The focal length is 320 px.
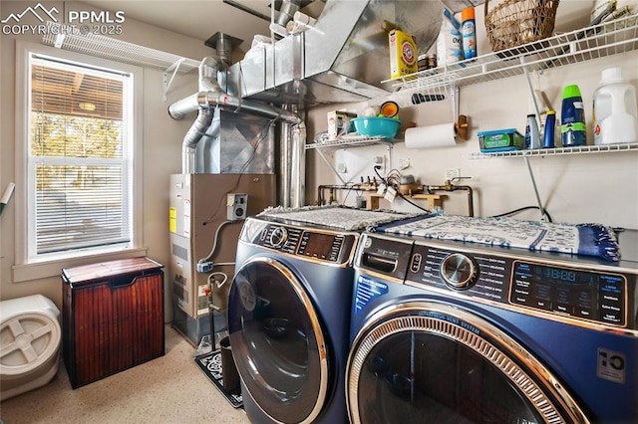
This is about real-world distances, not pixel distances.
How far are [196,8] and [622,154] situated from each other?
278cm

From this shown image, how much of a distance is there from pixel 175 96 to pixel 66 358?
224 centimetres

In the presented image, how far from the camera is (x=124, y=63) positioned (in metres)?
2.62

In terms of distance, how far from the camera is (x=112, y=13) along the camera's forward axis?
2490mm

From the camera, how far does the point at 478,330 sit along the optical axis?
0.76m

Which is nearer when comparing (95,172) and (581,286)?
(581,286)

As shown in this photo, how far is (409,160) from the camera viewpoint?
2.07 meters

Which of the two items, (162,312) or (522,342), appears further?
(162,312)

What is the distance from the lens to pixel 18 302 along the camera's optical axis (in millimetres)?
2123

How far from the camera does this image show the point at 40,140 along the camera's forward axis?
2.34 m

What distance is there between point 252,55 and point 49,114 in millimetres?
1567

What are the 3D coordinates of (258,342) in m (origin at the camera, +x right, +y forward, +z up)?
(-0.29, 1.52, -0.62)

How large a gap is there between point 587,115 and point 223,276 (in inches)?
96.5

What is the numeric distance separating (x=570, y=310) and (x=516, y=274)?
0.12 m

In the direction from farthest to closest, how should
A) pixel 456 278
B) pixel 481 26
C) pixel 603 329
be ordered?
pixel 481 26, pixel 456 278, pixel 603 329

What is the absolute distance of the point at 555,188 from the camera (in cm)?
156

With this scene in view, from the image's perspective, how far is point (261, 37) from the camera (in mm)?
2369

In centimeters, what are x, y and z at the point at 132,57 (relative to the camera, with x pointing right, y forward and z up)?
(-144, 247, 120)

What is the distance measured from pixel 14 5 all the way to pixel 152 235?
1.86 m

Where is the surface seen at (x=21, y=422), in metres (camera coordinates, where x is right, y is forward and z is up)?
(-1.60, 1.73, -1.14)

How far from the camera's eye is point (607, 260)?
72cm

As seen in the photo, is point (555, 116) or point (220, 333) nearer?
point (555, 116)

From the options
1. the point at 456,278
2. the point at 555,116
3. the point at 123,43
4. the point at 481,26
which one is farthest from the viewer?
the point at 123,43
